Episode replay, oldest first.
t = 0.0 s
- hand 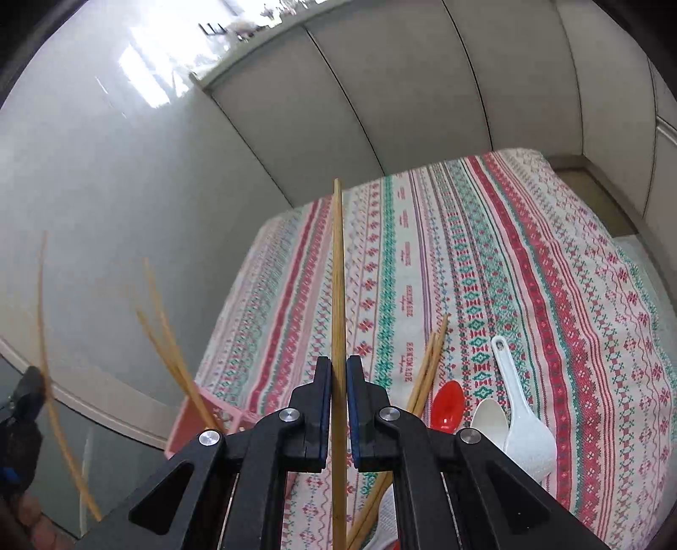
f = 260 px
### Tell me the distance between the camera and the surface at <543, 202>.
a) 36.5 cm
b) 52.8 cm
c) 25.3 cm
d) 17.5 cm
c

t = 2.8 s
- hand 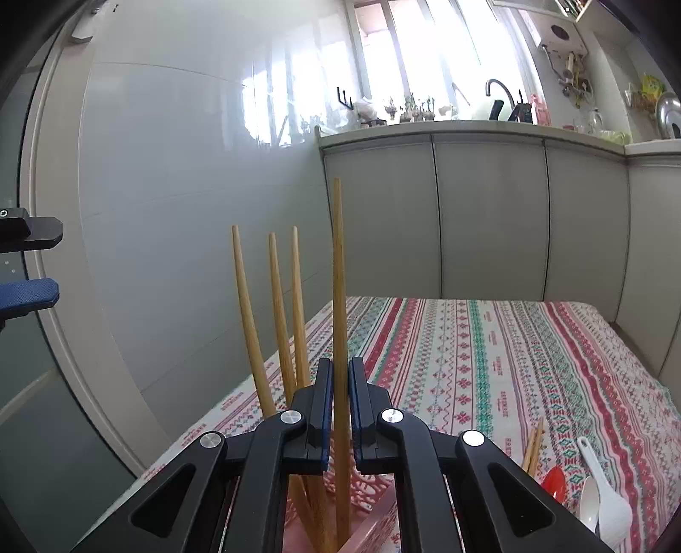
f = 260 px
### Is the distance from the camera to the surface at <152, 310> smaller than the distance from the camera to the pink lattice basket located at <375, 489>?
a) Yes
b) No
b

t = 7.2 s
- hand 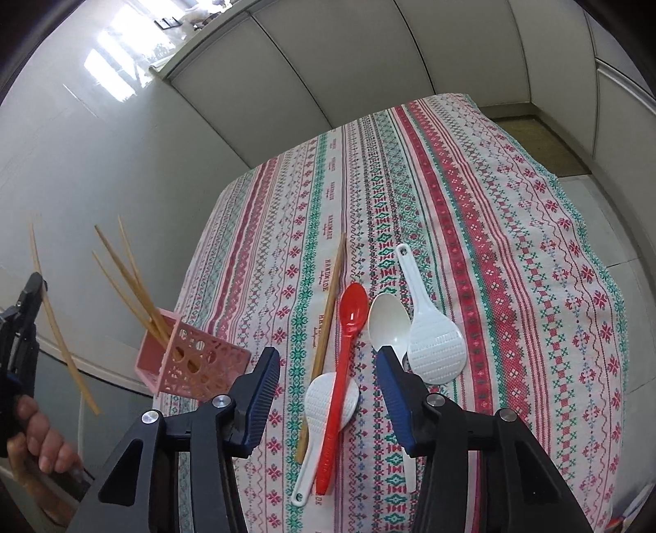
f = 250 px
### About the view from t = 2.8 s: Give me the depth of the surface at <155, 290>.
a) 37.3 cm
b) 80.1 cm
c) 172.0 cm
a

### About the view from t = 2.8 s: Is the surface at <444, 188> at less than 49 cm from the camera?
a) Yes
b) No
b

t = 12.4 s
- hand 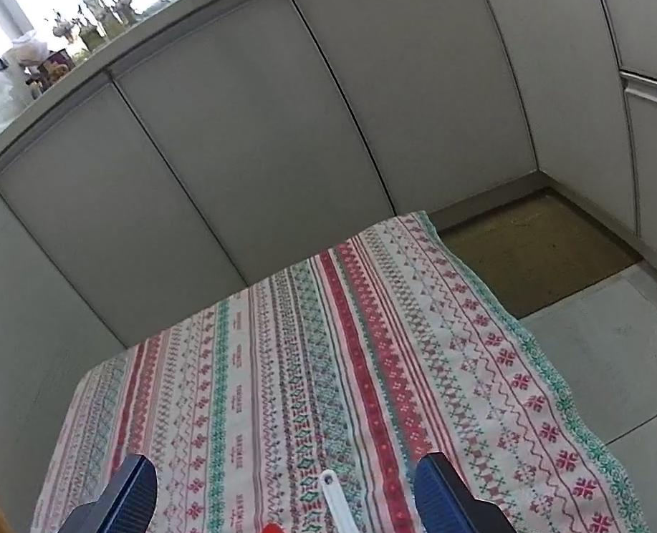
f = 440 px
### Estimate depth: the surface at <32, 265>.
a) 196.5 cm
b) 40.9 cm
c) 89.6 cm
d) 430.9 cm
c

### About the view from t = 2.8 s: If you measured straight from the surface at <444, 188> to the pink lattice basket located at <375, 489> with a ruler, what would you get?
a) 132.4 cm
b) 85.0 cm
b

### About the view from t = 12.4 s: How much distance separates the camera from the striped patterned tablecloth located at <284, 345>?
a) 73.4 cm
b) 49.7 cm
b

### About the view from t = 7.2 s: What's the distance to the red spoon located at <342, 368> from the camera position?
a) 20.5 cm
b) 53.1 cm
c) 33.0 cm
a

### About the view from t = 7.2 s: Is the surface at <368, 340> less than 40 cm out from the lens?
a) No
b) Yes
b

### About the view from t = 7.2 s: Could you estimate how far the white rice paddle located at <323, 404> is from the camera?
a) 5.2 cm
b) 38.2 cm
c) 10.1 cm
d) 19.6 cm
d

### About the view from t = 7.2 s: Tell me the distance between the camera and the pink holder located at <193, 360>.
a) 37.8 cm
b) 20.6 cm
b

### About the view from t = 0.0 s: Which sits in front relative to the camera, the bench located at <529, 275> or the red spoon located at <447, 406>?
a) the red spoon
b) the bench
a

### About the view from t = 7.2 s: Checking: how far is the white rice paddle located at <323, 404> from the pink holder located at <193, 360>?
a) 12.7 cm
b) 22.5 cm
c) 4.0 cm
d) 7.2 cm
a

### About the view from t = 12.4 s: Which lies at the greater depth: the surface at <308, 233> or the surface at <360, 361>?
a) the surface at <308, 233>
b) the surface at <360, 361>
a

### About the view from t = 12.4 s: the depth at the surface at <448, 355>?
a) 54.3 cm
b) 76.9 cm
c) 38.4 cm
c

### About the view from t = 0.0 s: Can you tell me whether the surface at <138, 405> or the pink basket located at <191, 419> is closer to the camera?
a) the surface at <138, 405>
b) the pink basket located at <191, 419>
b

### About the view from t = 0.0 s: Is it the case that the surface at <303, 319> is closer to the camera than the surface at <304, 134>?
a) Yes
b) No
a

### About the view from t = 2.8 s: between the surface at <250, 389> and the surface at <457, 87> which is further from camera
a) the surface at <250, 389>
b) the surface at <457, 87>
b

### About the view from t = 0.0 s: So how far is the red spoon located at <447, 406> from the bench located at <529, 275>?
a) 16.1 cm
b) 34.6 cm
a

